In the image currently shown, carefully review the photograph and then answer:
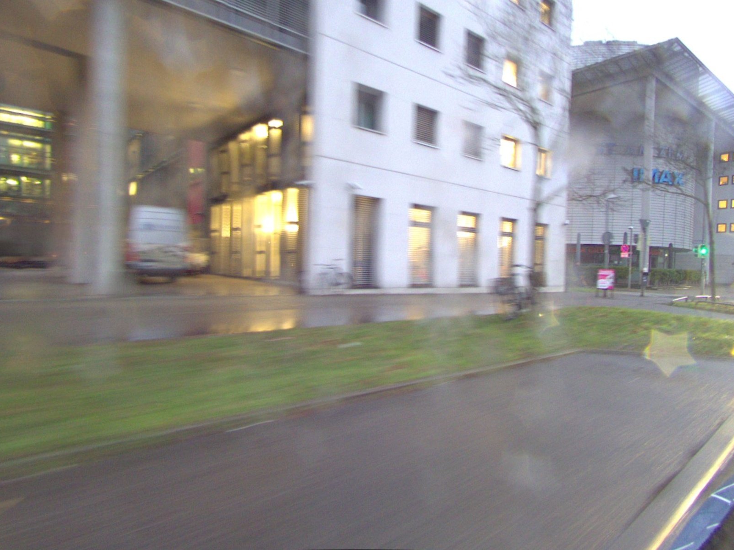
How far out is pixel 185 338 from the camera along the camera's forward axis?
6.22m

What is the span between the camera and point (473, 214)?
741 inches

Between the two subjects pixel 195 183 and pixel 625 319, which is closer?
pixel 625 319

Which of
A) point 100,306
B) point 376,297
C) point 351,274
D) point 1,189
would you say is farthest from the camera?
point 1,189

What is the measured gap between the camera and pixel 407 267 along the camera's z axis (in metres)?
16.1

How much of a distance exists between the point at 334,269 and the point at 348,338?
7.44 metres

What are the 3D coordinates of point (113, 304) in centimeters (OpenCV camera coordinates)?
(-512, 57, 912)

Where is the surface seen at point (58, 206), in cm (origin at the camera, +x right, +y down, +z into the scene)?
(-1359, -289, 1982)

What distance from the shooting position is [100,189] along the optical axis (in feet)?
35.3

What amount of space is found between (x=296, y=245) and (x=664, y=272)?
32779mm

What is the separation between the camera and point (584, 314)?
1131 cm

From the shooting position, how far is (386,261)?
15.5 m

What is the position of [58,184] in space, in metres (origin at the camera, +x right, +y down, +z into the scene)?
(-13.57, -3.84, 19.83)

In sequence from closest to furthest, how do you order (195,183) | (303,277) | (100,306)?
(100,306) < (303,277) < (195,183)

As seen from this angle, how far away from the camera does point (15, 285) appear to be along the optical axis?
12.4 m

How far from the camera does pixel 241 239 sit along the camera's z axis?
21808mm

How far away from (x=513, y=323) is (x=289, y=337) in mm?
4695

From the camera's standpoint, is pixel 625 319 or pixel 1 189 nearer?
pixel 625 319

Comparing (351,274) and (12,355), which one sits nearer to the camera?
(12,355)

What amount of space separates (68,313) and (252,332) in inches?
140

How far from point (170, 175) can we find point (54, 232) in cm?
1187

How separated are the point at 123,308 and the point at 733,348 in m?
11.3

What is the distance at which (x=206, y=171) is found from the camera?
82.0 ft
